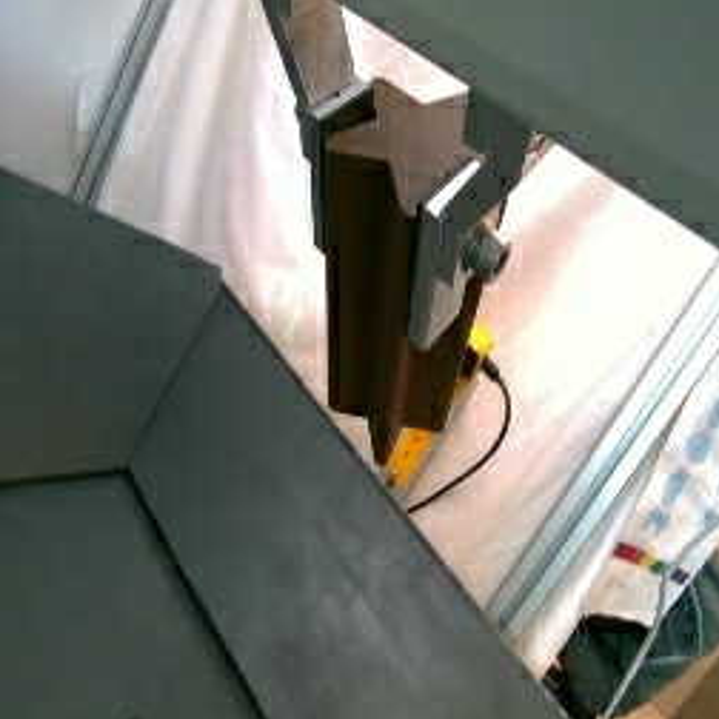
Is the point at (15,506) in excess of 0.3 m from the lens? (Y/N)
Y
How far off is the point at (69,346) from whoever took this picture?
About 43.0 cm
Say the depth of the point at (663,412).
About 45.9 cm
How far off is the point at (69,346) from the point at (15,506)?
About 11.8 cm
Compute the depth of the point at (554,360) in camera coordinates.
About 52.8 cm
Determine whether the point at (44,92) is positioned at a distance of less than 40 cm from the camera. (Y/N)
N
